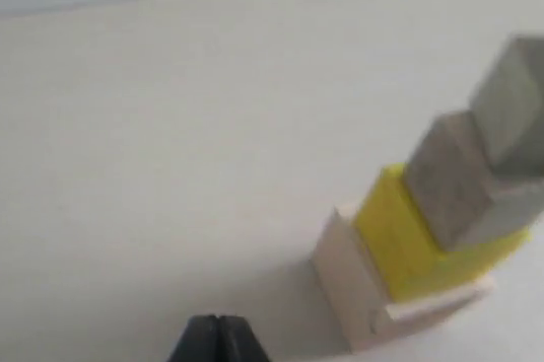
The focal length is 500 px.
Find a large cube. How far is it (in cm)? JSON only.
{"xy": [470, 205], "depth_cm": 23.4}
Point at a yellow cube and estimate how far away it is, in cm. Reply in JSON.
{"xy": [416, 269], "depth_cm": 27.7}
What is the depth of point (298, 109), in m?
0.486
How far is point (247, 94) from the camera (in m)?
0.489
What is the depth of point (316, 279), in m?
0.403
